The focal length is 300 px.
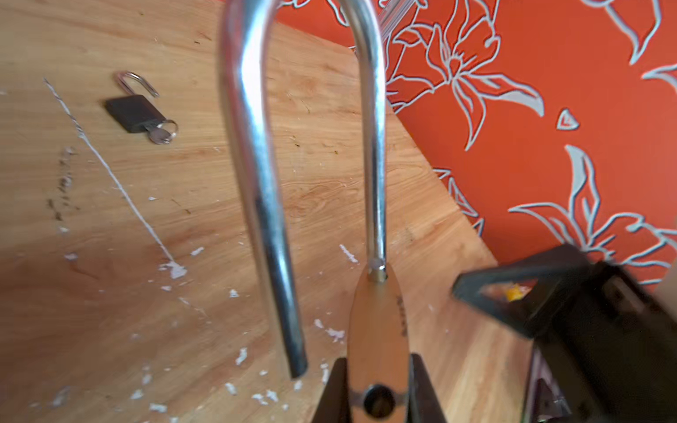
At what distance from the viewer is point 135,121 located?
0.893ft

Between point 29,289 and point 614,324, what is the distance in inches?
12.66

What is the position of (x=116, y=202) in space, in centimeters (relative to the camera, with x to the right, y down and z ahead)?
(-16.0, -0.6, 24.1)

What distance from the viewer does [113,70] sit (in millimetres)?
298

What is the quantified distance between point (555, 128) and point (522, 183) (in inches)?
4.75

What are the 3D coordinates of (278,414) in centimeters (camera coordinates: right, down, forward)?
(-4.1, 13.8, 22.8)

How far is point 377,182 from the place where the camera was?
0.084 metres

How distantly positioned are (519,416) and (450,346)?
0.140 m

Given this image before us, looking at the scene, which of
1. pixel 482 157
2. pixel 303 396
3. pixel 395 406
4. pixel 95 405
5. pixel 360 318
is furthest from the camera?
pixel 482 157

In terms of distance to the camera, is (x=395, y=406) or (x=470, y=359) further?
(x=470, y=359)

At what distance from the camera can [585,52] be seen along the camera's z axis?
49.3 cm

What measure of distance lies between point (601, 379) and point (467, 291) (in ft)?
0.260

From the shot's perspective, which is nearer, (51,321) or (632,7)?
(51,321)

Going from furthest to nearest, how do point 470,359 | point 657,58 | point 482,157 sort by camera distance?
point 482,157 → point 657,58 → point 470,359

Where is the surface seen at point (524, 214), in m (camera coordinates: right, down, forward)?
(0.415, 0.007, 0.617)

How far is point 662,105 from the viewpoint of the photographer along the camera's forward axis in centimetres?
43.9

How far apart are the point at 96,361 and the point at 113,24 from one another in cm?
30.3

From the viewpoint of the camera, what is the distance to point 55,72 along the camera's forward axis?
0.266 meters

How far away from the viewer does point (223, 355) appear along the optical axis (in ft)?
0.749

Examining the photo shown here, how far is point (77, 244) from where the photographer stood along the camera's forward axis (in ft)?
0.706

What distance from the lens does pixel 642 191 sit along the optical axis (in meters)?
0.479

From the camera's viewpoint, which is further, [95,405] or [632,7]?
[632,7]

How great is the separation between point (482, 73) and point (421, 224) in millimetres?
373
